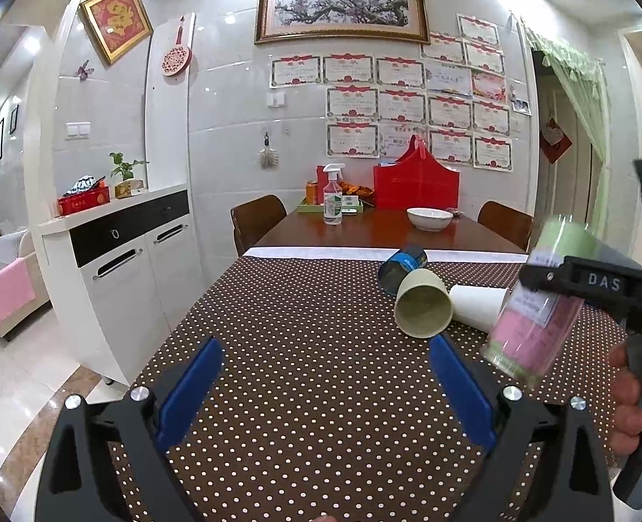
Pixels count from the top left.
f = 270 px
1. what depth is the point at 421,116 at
That's 122.4 centimetres.
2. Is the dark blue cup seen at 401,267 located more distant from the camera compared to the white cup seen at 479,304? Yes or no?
Yes
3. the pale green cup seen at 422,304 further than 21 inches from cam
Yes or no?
No
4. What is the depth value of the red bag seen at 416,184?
117.0 centimetres from the camera.
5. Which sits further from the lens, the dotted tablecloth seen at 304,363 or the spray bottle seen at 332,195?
the spray bottle
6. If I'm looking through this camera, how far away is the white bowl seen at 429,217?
It's 84.2 centimetres away.
